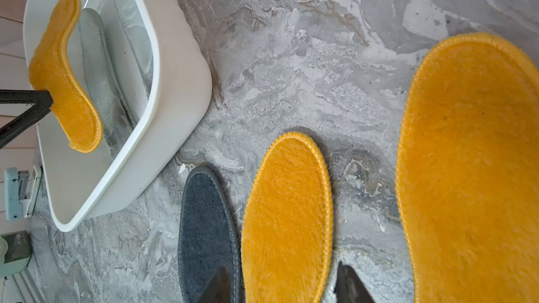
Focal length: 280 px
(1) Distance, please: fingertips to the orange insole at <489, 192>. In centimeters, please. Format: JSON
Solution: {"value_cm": 11.8}
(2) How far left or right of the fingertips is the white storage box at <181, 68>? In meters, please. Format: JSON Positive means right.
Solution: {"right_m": -0.088}
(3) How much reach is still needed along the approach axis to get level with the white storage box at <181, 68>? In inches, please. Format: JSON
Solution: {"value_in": 6.4}
